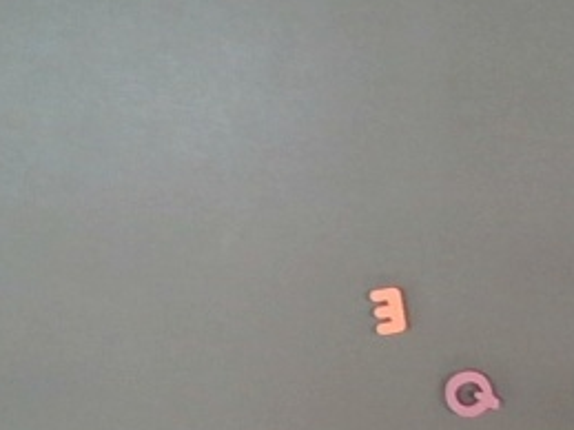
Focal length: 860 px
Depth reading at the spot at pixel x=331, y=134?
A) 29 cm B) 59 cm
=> B
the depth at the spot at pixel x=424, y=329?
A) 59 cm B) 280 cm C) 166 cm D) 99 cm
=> A
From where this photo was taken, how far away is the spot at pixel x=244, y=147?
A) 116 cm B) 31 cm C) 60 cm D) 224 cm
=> C
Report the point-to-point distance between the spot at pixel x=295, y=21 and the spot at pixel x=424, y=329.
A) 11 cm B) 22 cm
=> B
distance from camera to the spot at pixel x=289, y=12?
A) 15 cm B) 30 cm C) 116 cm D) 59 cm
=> D
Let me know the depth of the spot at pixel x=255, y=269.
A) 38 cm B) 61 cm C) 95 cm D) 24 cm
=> B
